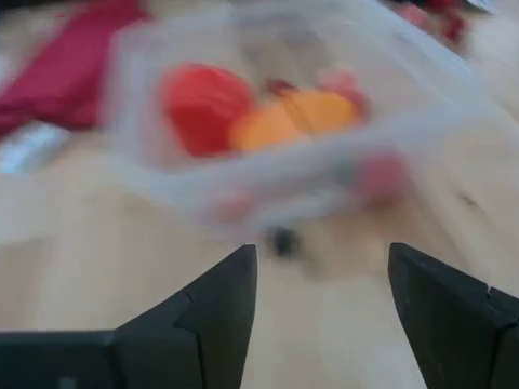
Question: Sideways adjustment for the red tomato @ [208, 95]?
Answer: Left by 5.8 centimeters

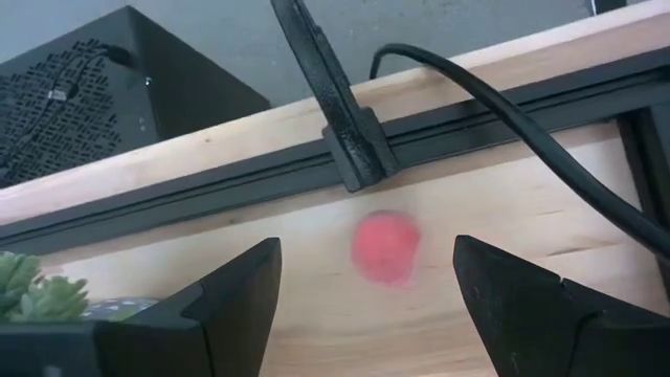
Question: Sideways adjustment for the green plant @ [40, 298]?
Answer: Left by 11.0 centimeters

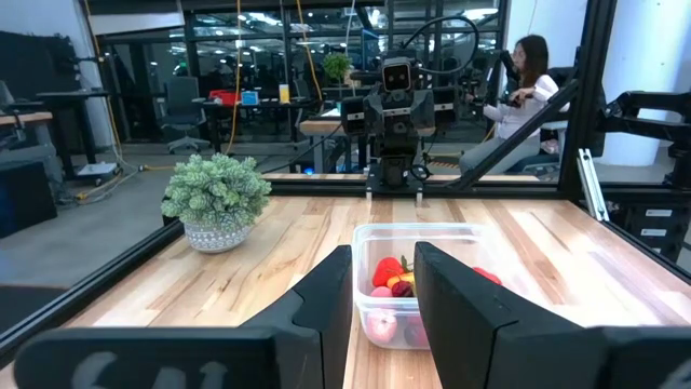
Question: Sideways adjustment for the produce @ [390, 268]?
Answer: Right by 3.7 centimeters

